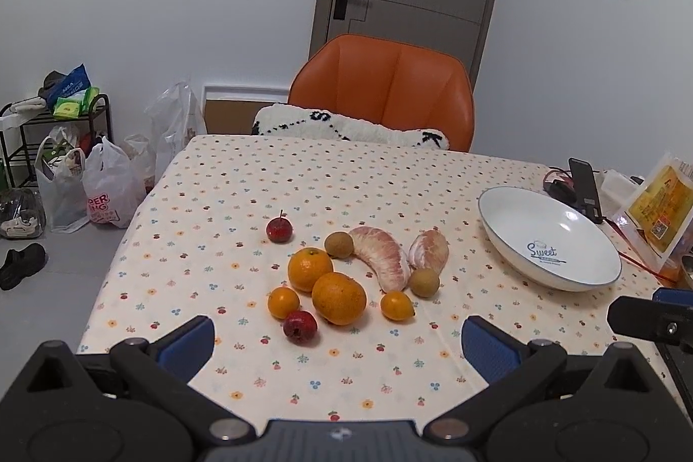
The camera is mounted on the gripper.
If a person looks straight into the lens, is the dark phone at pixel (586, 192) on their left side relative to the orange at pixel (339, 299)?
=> Yes
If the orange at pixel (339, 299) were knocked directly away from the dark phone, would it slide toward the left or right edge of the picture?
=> Left
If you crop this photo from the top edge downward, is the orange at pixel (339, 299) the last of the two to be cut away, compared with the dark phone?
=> Yes
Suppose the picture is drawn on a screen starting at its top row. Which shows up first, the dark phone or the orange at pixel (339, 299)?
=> The dark phone
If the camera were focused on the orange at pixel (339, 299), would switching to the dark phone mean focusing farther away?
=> Yes
